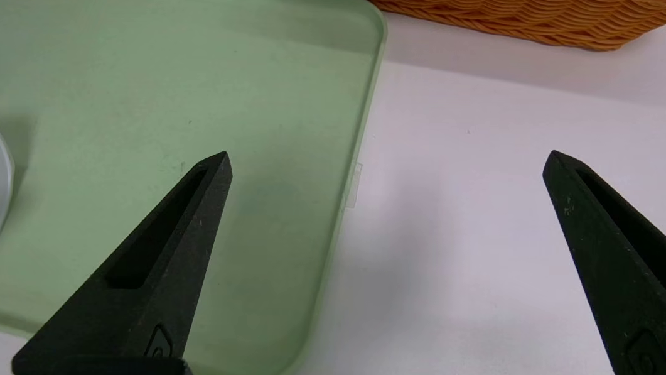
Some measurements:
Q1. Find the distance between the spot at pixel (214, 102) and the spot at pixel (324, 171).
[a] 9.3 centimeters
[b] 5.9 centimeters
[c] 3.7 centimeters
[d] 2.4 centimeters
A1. a

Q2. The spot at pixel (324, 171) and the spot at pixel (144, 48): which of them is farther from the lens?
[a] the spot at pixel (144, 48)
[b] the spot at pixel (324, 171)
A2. a

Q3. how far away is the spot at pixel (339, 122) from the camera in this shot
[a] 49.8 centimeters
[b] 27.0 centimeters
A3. b

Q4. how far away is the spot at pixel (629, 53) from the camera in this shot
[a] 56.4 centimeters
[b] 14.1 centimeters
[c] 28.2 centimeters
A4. c

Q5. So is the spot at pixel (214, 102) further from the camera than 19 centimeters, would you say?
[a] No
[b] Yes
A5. b

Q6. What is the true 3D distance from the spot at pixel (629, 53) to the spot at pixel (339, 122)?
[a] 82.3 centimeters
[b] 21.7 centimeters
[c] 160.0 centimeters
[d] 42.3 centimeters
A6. b

